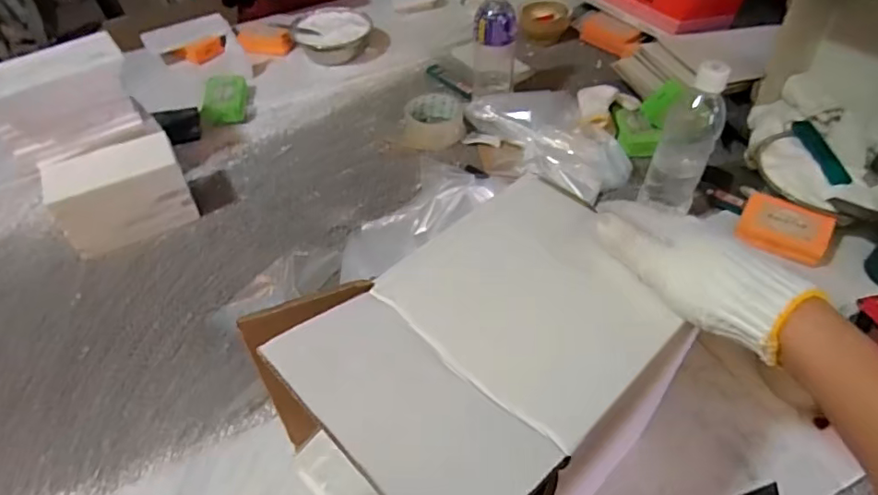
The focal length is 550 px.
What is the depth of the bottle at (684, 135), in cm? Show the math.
Edge pixels: (719, 60), (658, 205)
Physical span ≈ 19.1 cm
Apparent span = √((719 − 658)² + (205 − 60)²) = 157 px
Depth = focal length × physical span ÷ apparent span = 550 × 19.1 ÷ 157 = 66.9 cm
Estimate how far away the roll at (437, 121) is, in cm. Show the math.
Edge pixels: (402, 122), (464, 122)
Physical span ≈ 9.8 cm
Apparent span = 464 − 402 = 62 px
Depth = focal length × physical span ÷ apparent span = 550 × 9.8 ÷ 62 = 86.9 cm
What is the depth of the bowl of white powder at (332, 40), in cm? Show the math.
Edge pixels: (291, 30), (372, 30)
Physical span ≈ 15.6 cm
Apparent span = 372 − 291 = 81 px
Depth = focal length × physical span ÷ apparent span = 550 × 15.6 ÷ 81 = 105.9 cm
